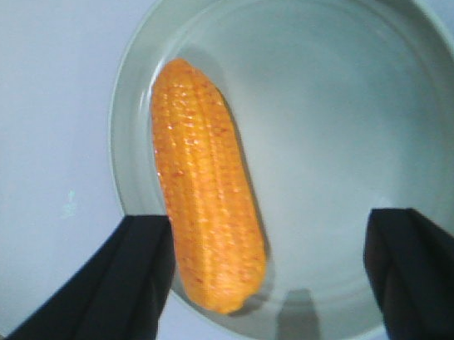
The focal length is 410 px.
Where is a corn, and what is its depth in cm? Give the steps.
Position in the image: (208, 190)
Edges: (180, 59), (234, 312)
Size in pixels = sqrt((234 - 180)^2 + (312 - 59)^2) = 259 px
True size: about 13.1 cm
Depth = focal length * true size / size in pixels = 410 * 13.1 / 259 = 20.7 cm
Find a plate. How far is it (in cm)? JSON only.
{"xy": [354, 107], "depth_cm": 19.8}
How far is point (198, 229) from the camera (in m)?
0.20
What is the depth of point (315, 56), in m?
0.20
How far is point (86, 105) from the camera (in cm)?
28.9
